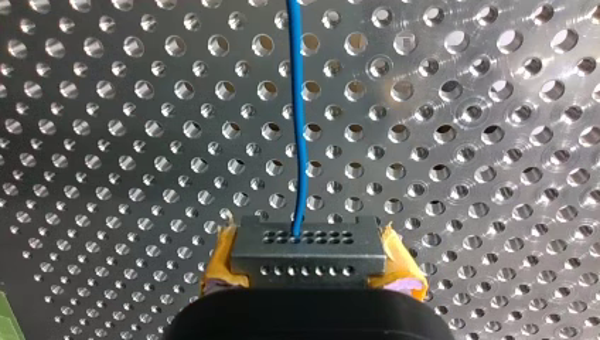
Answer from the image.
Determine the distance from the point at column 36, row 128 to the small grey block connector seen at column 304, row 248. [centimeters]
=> 18.5 centimetres.
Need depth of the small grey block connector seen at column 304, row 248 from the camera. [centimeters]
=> 11.7 centimetres.
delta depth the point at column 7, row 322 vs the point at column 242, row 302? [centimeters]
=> 24.3 centimetres.
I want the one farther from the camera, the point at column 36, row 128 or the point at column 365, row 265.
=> The point at column 36, row 128.
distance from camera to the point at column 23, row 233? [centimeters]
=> 26.9 centimetres.
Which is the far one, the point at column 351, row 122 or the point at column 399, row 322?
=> The point at column 351, row 122.
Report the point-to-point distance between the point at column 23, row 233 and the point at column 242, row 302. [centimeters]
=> 25.2 centimetres.
